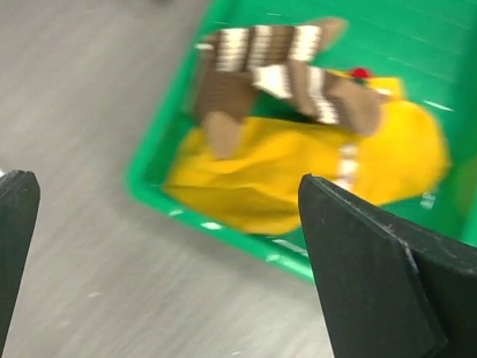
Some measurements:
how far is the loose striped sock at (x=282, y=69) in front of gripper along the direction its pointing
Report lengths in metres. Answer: 0.180
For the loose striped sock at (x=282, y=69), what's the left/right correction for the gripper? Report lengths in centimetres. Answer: right 8.6
